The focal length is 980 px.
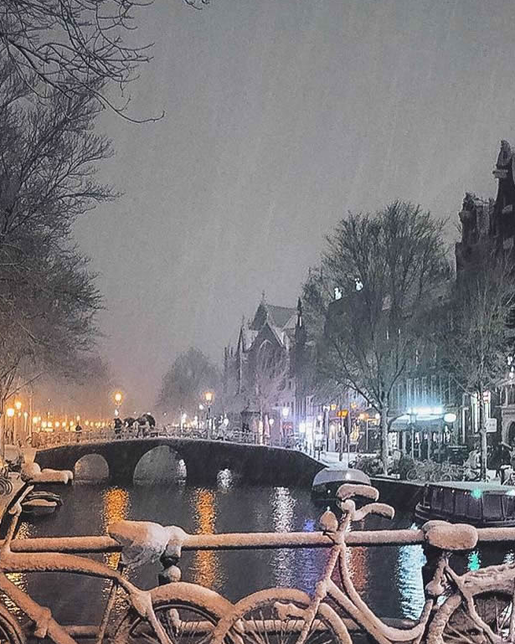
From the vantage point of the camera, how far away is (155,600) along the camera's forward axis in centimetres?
500

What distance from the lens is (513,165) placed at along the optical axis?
54964 millimetres

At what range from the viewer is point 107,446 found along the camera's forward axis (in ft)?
216

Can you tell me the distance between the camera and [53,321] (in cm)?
3543

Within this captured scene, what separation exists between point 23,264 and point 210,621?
68.5 feet

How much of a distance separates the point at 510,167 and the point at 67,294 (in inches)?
1372

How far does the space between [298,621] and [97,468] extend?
6545 centimetres

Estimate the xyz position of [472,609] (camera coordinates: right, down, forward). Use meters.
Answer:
(1.15, 1.54, 5.21)

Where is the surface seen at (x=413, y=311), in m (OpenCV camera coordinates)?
(7.06, -0.48, 44.75)

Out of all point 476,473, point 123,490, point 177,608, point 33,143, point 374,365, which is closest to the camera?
point 177,608

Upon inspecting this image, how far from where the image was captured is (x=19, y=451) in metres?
45.4

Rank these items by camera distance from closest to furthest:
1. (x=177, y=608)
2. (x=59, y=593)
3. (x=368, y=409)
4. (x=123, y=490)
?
1. (x=177, y=608)
2. (x=59, y=593)
3. (x=123, y=490)
4. (x=368, y=409)

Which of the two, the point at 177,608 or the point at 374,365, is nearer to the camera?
the point at 177,608

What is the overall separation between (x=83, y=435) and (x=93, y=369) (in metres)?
9.67

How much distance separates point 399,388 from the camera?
5533cm

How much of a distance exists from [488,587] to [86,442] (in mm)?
60302

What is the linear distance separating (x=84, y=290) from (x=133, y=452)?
39788mm

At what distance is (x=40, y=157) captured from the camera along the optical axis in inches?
987

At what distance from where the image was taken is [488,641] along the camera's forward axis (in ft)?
17.2

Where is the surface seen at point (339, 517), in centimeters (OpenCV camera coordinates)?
(44, 106, 528)

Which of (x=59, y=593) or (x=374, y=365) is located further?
(x=374, y=365)

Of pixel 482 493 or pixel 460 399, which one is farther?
pixel 460 399

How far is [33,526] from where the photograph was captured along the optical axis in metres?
30.6
